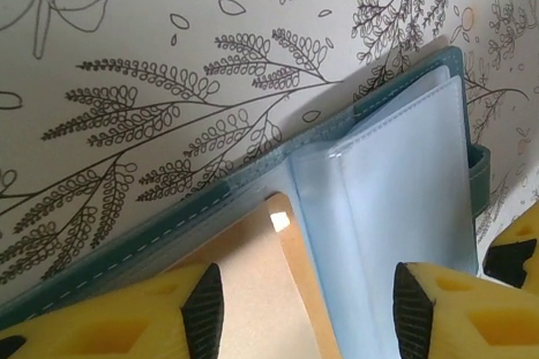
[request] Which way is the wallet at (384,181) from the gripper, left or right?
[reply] right
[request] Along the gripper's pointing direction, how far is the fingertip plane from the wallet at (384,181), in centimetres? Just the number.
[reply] 3.6
